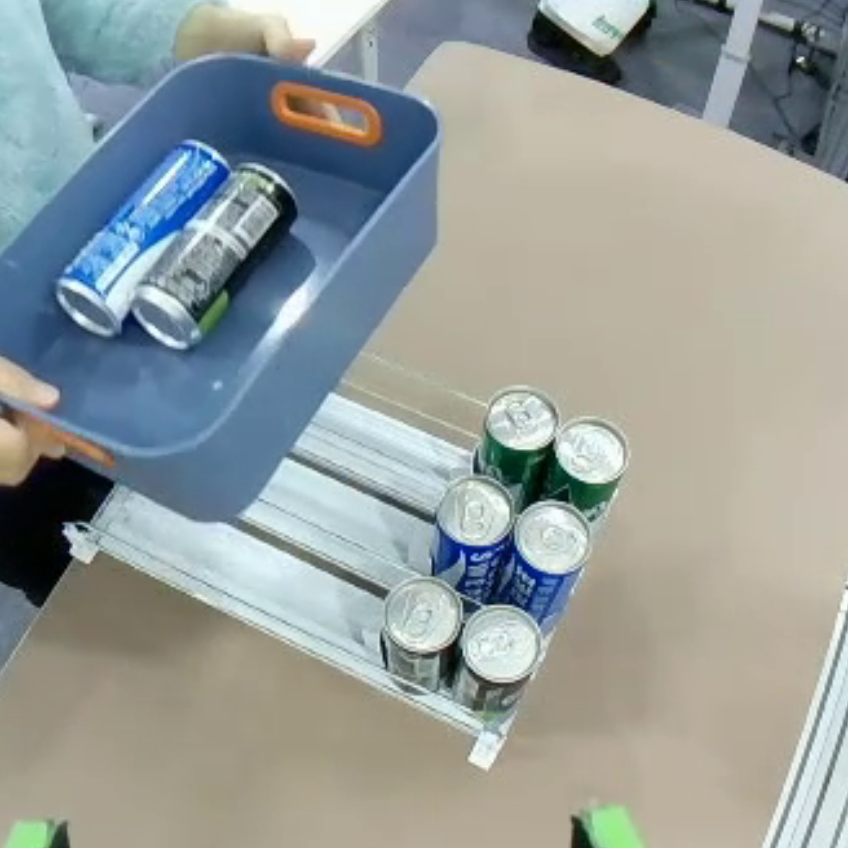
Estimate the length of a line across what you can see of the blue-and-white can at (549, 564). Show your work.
Real span ≈ 4.5 cm
Endpoints: (514, 548), (577, 577)
Span in pixels = √((577 - 514)² + (577 - 548)²) = 69 px
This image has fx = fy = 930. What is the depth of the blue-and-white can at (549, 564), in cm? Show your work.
Distance from the camera = focal length · real span / span in pixels = 930 · 4.5 / 69 = 60.7 cm
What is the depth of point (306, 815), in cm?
66.4
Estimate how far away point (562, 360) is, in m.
0.803
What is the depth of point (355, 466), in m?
0.768
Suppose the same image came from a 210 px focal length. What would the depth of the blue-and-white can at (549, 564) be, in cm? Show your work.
Distance from the camera = focal length · real span / span in pixels = 210 · 4.5 / 69 = 13.7 cm
